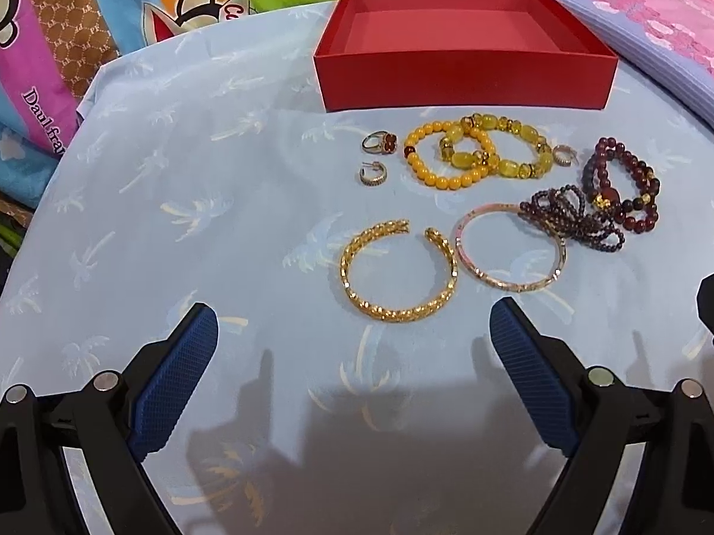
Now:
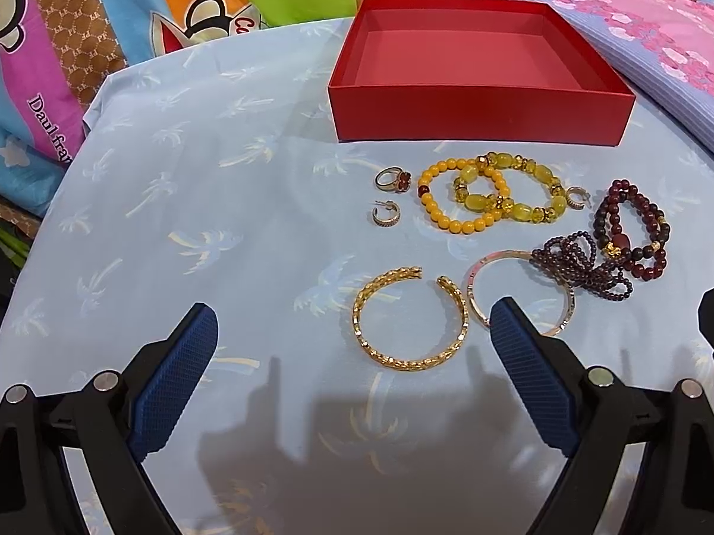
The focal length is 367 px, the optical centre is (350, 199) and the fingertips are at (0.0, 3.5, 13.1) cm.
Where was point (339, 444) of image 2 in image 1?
[330, 401]
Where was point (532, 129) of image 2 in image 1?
[518, 93]
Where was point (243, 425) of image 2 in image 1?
[234, 395]
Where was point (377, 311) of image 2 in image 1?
[365, 265]
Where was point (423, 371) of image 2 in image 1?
[414, 321]
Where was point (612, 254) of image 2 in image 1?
[602, 206]
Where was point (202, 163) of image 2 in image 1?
[194, 138]
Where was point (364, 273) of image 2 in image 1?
[352, 230]
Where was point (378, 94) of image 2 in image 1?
[364, 61]
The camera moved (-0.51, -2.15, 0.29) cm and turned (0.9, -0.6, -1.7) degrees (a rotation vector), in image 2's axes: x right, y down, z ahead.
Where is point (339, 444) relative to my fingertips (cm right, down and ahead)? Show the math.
Match in image 1: (330, 401)
Lens distortion: too large to triangulate
Depth by eye ≈ 14.0 cm
Right of the camera ≈ -0.5 cm
Down from the camera ≈ 11.2 cm
From the fingertips = (right, down, depth) − fingertips = (-0.5, 11.2, 14.0) − (0.0, 3.5, 13.1) = (-0.5, 7.7, 0.9) cm
Would the fingertips close on that exact spot? no
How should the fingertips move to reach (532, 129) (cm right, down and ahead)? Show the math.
Match in image 1: (518, 93)
Lens distortion: too large to triangulate
Depth by eye ≈ 25.3 cm
Right of the camera ≈ 14.0 cm
Down from the camera ≈ -5.3 cm
From the fingertips = (right, down, depth) − fingertips = (14.0, -5.3, 25.3) − (0.0, 3.5, 13.1) = (14.0, -8.8, 12.2) cm
Would the fingertips close on that exact spot? no
